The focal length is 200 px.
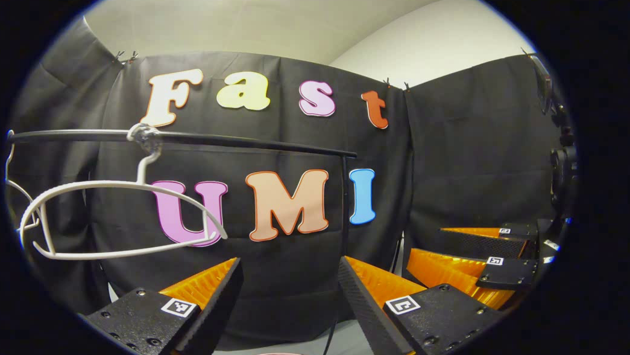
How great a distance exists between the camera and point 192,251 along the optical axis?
1.820ft

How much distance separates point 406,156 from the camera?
97.3 cm

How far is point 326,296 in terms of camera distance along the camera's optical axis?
0.76m

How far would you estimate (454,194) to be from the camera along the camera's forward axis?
819mm

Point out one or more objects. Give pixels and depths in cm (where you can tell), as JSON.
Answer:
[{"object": "black rail", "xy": [242, 143], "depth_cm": 27.2}, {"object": "bare white hanger", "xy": [122, 219]}]

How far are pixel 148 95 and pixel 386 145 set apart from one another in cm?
121.6

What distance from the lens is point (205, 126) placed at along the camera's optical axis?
62.3 cm

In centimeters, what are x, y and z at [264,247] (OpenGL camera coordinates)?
(-18.3, -30.5, -66.9)

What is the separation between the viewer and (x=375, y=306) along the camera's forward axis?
80 mm

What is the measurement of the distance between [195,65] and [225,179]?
65.8cm

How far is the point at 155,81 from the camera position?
1.808 feet

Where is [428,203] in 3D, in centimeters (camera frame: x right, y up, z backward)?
(58.7, -15.3, -85.8)

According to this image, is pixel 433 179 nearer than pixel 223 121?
No

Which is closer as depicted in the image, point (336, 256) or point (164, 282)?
point (164, 282)

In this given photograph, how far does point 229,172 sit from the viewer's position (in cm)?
63.4

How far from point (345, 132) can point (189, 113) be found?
69.2 centimetres

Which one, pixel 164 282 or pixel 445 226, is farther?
pixel 445 226

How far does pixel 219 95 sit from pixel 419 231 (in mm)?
1200
